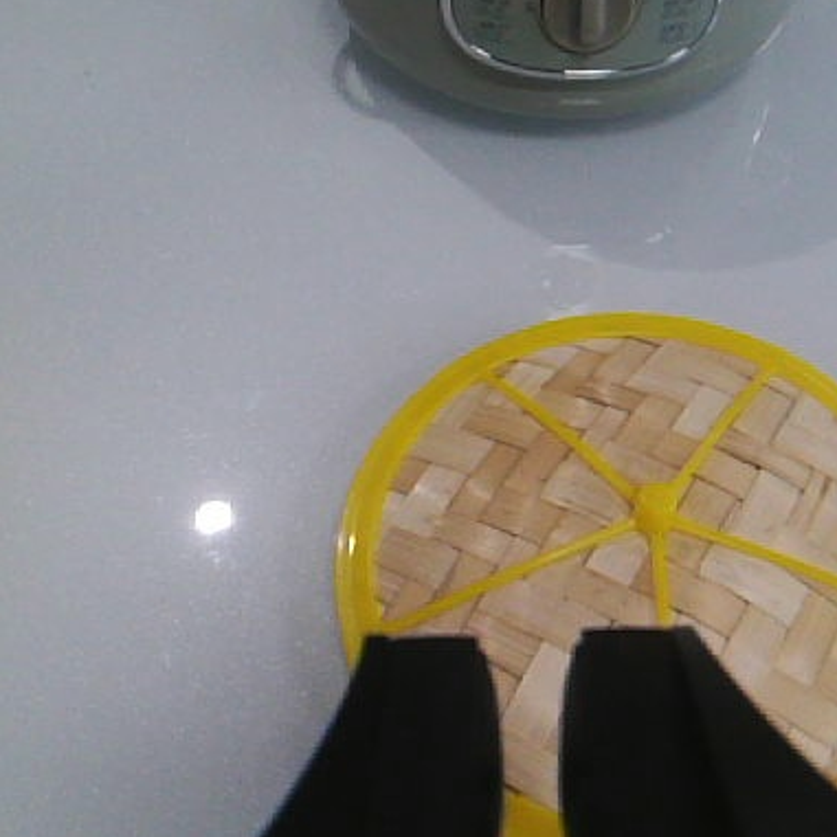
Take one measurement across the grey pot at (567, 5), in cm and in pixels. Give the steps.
True span ≈ 21.2 cm
Opposite edges: (350, 17), (783, 17)
Span in pixels = 783 - 350 = 433 px
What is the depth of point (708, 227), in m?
0.512
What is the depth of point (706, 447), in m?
0.393
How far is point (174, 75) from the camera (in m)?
0.561
